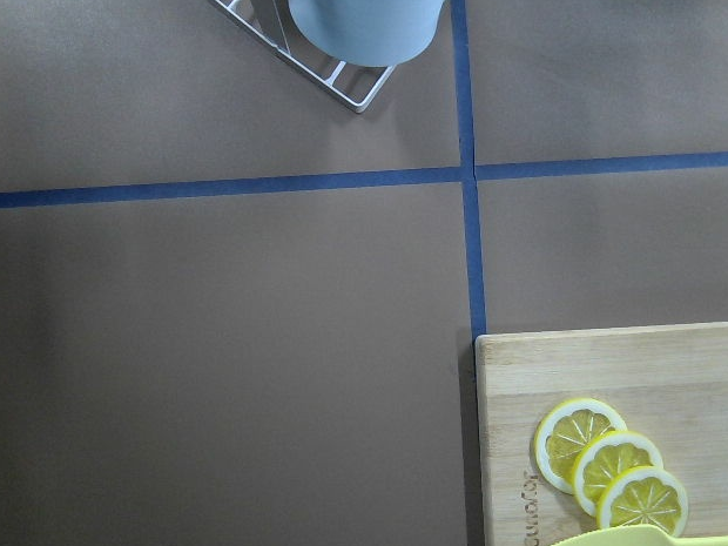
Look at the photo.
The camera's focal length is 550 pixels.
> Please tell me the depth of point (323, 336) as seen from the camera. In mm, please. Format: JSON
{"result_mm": 353}
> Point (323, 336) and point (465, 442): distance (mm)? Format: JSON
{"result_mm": 114}
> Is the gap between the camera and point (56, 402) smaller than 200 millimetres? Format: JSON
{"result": false}
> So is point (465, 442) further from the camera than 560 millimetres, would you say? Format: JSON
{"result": false}
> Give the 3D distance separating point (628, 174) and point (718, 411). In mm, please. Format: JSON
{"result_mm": 161}
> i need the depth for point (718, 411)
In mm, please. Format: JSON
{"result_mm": 342}
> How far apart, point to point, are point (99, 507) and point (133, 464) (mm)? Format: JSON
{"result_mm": 35}
